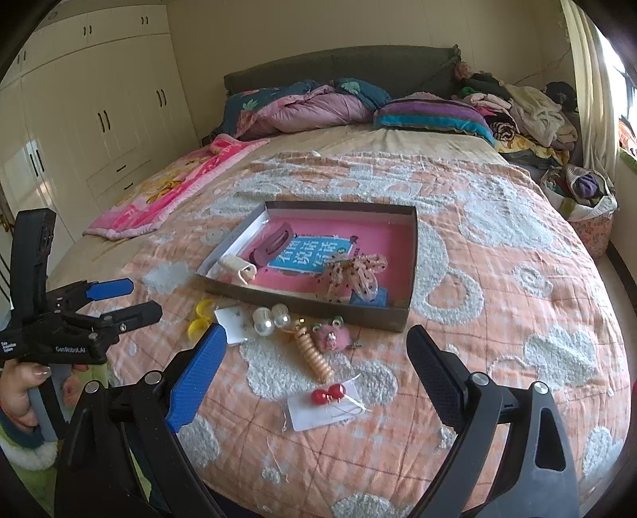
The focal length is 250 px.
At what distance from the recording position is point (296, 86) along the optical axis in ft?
3.903

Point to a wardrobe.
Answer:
[79, 120]

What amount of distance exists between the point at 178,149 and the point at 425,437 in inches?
120.70

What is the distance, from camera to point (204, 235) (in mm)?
496

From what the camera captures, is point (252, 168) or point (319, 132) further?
point (319, 132)

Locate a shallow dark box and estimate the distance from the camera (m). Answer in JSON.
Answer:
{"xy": [310, 305], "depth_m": 0.275}

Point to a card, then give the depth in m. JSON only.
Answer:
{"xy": [308, 417], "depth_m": 0.197}

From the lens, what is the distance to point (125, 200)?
3.231ft

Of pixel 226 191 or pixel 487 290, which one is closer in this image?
pixel 487 290

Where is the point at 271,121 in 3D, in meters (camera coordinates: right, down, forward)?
(-0.260, -0.804, 1.223)

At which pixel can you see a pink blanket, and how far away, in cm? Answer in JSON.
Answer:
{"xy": [170, 191], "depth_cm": 74.5}

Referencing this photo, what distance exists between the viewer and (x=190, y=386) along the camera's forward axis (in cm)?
7.3

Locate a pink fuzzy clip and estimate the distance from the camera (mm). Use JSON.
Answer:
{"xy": [332, 339], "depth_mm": 243}

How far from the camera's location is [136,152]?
5.742ft

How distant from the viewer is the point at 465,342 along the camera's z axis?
226 millimetres

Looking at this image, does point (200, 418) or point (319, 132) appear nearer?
point (200, 418)

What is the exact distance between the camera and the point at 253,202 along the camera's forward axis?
0.585m

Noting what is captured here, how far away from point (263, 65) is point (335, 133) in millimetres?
1444

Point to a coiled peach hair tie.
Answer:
(314, 355)

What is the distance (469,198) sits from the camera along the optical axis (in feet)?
1.510

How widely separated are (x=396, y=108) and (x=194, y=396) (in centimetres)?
131.3

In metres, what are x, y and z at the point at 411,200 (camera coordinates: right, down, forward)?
(0.194, -0.126, 0.464)

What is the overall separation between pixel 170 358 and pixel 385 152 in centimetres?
83.1
